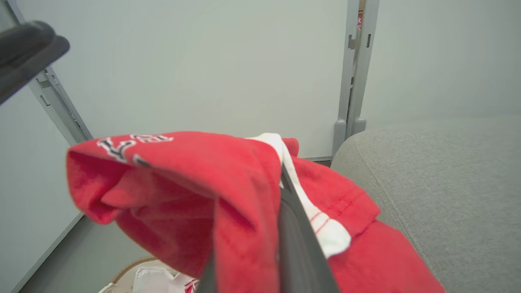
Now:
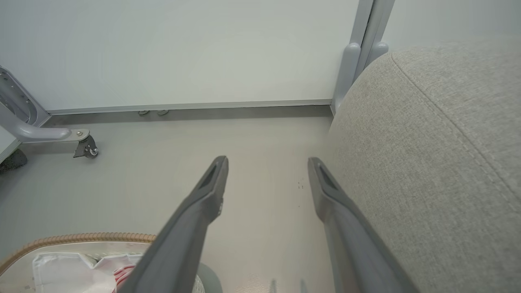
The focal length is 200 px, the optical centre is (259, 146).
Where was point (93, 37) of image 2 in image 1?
[166, 122]
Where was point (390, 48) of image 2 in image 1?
[367, 121]
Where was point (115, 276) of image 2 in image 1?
[185, 287]
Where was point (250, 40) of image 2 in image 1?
[269, 121]
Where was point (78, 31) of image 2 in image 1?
[157, 119]
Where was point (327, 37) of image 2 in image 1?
[321, 117]
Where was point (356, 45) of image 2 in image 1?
[343, 121]
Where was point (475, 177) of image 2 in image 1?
[380, 201]
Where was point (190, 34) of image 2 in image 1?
[230, 119]
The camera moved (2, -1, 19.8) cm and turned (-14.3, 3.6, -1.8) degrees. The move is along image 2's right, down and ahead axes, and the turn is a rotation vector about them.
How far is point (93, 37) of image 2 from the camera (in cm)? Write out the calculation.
Match in image 1: (166, 122)
Lens distortion: too large to triangulate
Estimated depth ≈ 46.9 cm
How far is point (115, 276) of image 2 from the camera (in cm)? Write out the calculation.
Match in image 1: (185, 287)
Lens distortion: small
Corrected for the turn = (185, 287) rotated by (14.3, -3.6, 1.8) degrees = (178, 222)
Shift in x = 178 − 115 = 63 px
Pixels from centre = 178 − 259 = -81 px
Depth = (focal length × move right − pixels from centre × move ahead) ÷ shift = (200 × 2 − (-81) × 19.8) ÷ 63 = (400 − (-1603.8)) ÷ 63 = 2003.8 ÷ 63 = 31.8 cm
